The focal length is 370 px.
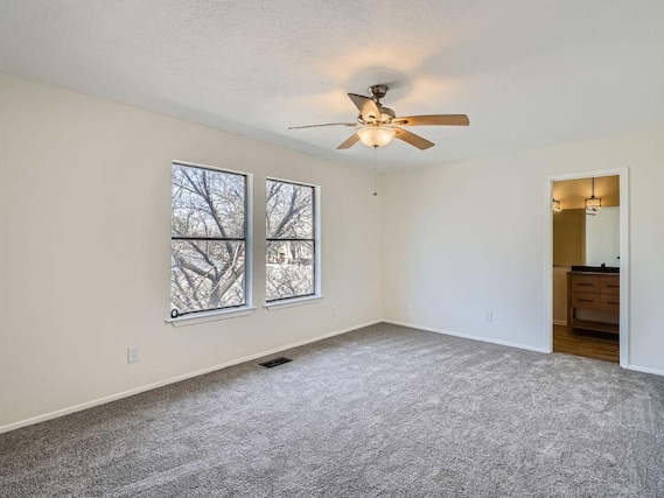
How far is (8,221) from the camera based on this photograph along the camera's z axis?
8.28ft

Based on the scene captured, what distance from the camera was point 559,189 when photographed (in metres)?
5.88

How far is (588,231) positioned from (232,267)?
212 inches

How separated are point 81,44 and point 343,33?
1532 mm

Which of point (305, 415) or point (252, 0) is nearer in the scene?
point (252, 0)

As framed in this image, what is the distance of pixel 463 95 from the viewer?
286 cm

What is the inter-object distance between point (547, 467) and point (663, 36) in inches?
97.7

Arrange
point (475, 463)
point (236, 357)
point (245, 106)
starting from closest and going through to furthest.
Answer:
point (475, 463)
point (245, 106)
point (236, 357)

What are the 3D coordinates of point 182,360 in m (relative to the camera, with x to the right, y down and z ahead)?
(-1.40, 1.05, 3.49)

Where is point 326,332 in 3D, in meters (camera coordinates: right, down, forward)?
(-0.08, 1.13, 5.03)

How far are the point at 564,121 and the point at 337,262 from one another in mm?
3039

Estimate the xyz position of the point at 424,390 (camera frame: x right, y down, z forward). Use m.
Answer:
(0.80, 1.22, 3.22)

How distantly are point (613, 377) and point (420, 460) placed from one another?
8.31ft

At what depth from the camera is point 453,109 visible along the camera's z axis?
3.14 meters

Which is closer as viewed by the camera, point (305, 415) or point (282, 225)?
point (305, 415)

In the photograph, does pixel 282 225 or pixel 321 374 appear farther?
pixel 282 225

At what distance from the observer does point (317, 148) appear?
4456mm

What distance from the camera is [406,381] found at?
3.41 meters

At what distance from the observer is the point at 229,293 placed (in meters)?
3.96

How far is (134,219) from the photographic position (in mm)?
3156

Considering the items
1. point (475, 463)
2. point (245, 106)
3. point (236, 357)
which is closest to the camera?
point (475, 463)

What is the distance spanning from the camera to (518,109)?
3.14 m

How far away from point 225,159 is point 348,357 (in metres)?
2.50
